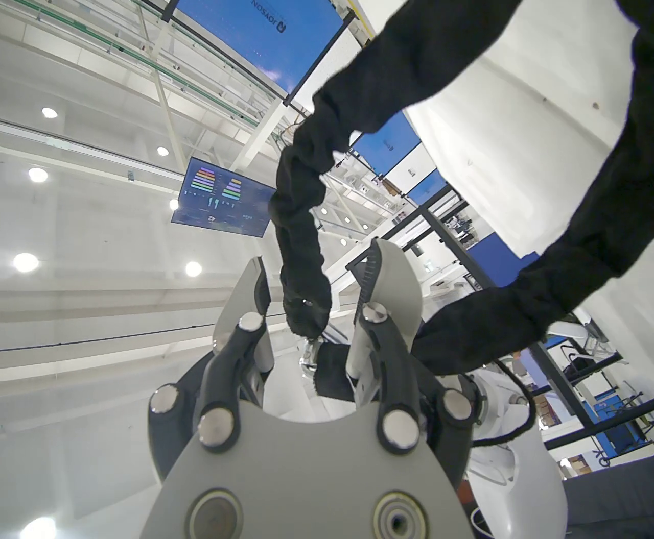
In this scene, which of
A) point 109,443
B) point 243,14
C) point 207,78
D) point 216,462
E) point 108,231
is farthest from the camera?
point 207,78

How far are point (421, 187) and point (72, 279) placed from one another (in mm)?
5741

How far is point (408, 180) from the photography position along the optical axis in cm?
470.8

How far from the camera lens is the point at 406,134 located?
3.91 metres

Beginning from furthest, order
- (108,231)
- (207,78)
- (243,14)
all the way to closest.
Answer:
1. (207,78)
2. (108,231)
3. (243,14)

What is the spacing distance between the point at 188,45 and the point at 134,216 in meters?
3.01

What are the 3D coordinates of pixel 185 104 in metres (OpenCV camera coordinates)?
(-2.381, -2.937, 4.400)

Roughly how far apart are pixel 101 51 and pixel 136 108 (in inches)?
37.65

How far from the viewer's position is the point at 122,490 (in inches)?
103.26

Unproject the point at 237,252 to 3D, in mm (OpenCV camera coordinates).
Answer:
(-1472, -198, 4687)

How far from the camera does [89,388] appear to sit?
287.4 cm

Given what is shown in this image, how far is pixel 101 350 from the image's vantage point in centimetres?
276.6

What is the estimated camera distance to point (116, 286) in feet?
10.54

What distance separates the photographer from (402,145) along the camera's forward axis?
4.05 meters

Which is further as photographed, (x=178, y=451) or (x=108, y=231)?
(x=108, y=231)

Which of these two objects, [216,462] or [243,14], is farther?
[243,14]

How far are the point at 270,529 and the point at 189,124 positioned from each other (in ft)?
19.07

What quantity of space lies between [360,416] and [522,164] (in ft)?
0.70

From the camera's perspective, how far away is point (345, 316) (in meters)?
6.11

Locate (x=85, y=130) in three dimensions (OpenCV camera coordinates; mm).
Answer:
(-3538, -2061, 3583)

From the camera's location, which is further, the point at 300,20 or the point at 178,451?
the point at 300,20

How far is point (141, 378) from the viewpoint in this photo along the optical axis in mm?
3212

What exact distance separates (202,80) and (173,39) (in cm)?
70.9
